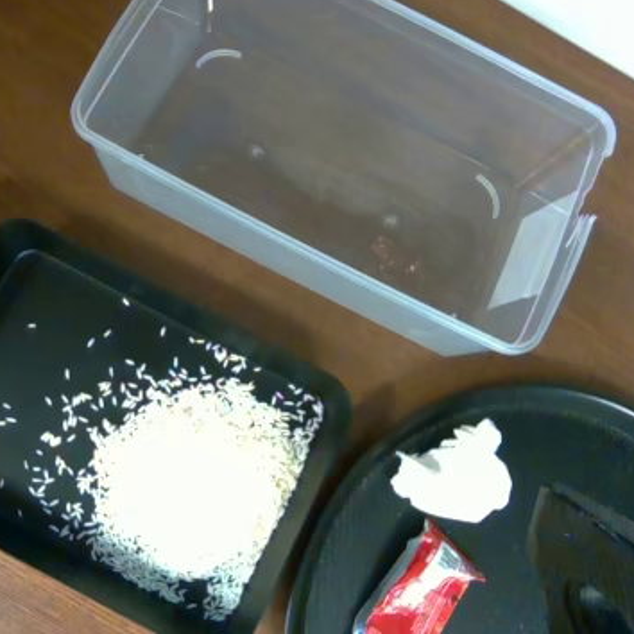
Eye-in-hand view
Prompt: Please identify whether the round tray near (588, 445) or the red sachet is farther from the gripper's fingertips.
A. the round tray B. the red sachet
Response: A. the round tray

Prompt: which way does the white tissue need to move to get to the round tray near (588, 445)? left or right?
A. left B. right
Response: B. right

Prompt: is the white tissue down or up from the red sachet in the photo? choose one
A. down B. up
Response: B. up

